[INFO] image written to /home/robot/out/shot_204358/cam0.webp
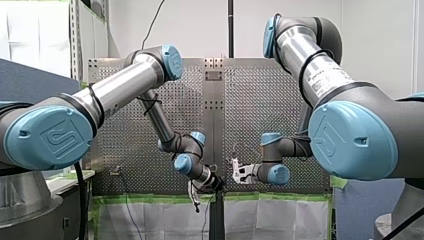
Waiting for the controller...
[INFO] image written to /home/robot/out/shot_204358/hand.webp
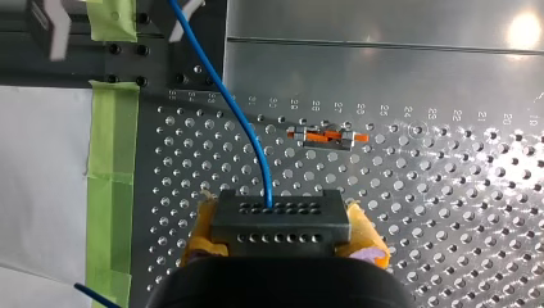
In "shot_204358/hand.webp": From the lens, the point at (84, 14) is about 0.389 metres away.
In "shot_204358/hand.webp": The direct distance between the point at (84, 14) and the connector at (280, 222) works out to 0.375 metres.
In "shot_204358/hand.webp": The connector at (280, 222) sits 0.114 metres from the camera.
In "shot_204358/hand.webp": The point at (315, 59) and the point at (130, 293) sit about 0.297 metres from each other.
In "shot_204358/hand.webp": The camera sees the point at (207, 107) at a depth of 0.369 metres.
